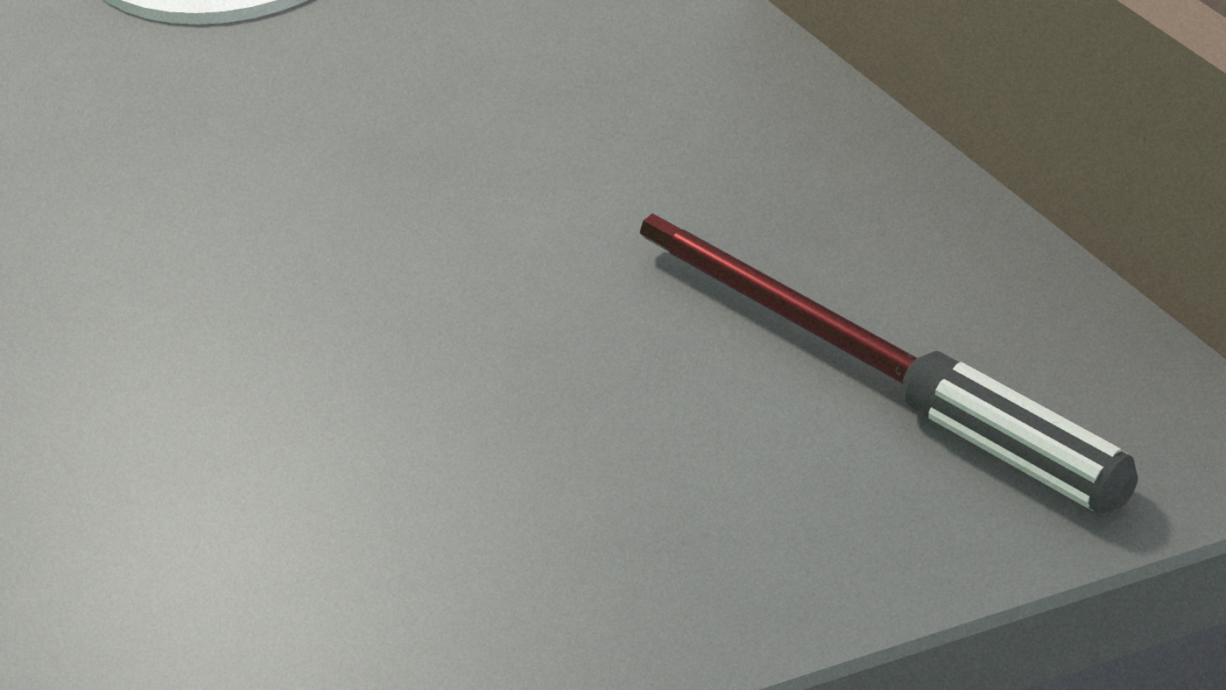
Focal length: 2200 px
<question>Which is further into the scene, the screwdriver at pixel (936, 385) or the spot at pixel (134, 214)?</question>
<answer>the spot at pixel (134, 214)</answer>
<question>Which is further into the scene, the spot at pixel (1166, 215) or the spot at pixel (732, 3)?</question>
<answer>the spot at pixel (732, 3)</answer>
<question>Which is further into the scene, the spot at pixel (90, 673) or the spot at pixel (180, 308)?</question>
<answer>the spot at pixel (180, 308)</answer>
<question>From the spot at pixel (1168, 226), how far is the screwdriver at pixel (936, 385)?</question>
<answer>6.8 cm</answer>
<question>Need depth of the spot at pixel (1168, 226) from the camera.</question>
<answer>50.4 cm</answer>
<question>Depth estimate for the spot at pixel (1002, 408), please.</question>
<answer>48.2 cm</answer>
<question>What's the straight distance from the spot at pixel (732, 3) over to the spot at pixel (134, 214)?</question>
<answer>17.6 cm</answer>
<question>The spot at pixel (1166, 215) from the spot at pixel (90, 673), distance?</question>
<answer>26.0 cm</answer>
